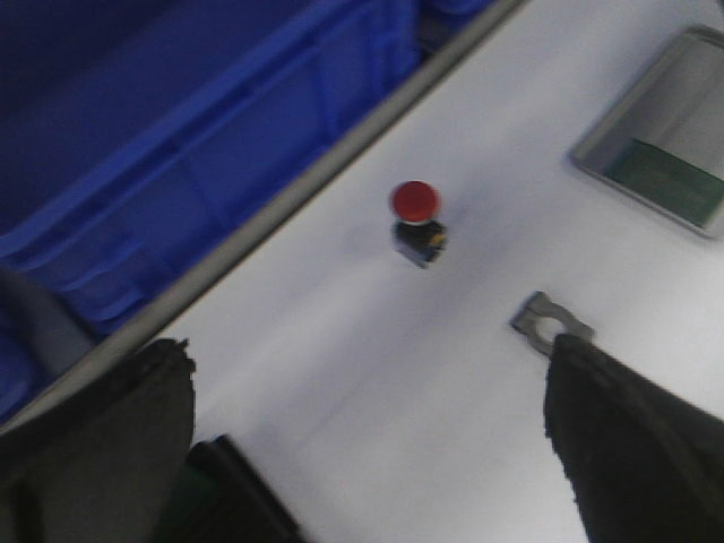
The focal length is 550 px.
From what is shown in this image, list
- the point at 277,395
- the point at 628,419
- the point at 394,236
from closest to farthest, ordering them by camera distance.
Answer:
the point at 628,419 → the point at 277,395 → the point at 394,236

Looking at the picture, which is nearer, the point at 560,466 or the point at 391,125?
the point at 560,466

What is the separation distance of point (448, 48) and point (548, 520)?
441 millimetres

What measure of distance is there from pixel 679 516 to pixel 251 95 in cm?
37.9

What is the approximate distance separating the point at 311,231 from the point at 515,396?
0.231 meters

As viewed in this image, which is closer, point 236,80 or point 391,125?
point 236,80

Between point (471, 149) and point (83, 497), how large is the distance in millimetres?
512

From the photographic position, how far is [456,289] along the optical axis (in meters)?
0.469

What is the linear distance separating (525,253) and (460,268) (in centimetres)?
5.7

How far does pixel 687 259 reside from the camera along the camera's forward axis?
457 millimetres

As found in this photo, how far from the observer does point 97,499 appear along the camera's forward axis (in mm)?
78

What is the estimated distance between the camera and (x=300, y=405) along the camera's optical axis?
43.5 centimetres

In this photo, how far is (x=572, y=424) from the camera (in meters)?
0.098

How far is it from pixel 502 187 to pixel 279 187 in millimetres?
207

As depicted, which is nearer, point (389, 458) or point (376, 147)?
point (389, 458)

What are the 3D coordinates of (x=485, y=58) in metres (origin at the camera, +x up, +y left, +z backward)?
(0.207, -0.135, -0.612)

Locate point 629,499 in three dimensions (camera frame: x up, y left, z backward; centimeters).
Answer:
(-3.7, -3.9, -8.1)

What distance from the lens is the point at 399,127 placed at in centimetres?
57.5

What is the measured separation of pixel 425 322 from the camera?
1.498 ft

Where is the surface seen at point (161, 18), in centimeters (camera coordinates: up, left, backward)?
(25.6, 22.6, -62.8)

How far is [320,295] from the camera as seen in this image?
483mm

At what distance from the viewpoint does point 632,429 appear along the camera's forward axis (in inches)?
3.14

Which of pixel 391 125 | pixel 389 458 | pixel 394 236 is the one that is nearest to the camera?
pixel 389 458
